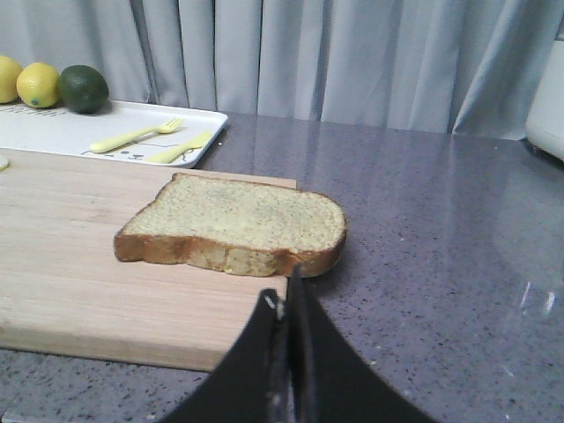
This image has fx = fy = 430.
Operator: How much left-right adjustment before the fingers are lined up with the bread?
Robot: Best guess: 3.5 centimetres left.
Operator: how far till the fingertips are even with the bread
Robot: About 16.4 centimetres along the axis.
